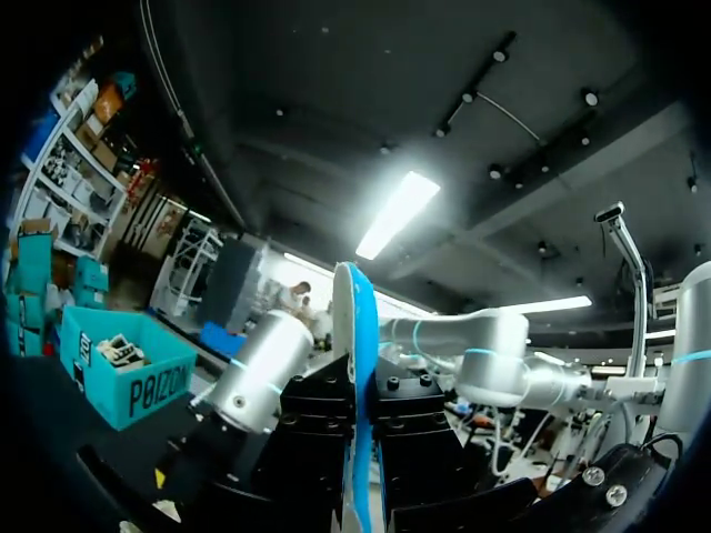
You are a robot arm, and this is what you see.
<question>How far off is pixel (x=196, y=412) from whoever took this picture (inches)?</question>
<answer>9.2 in</answer>
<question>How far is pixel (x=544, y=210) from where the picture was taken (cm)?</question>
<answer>226.9 cm</answer>
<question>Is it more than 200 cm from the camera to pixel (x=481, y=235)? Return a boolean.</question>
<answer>true</answer>
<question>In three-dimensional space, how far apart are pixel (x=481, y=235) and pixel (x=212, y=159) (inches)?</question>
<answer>170.5 in</answer>
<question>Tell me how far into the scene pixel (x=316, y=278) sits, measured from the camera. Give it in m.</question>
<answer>5.552 m</answer>
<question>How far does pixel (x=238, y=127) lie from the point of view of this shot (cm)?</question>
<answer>264.1 cm</answer>
